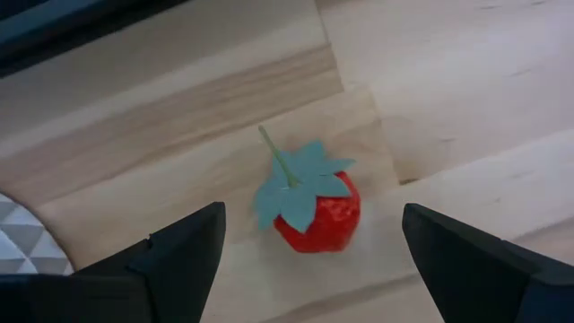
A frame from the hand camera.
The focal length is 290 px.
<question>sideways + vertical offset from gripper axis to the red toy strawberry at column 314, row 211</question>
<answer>Left 0.2 centimetres, up 1.2 centimetres.</answer>
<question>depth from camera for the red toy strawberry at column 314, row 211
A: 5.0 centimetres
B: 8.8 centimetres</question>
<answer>B</answer>
